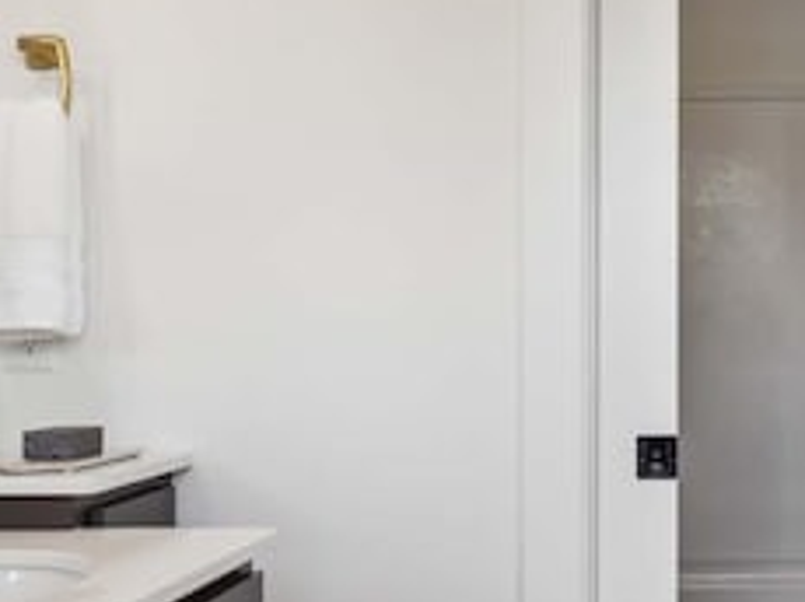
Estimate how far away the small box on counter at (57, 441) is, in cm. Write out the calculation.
Endpoints: (21, 445), (104, 443)
Real size ≈ 12.2 cm
Size in pixels = √((104 − 21)² + (445 − 443)²) = 83 px
Focal length ≈ 1370 px
Distance from the camera = focal length × real size ÷ size in pixels = 1370 × 12.2 ÷ 83 = 201.4 cm
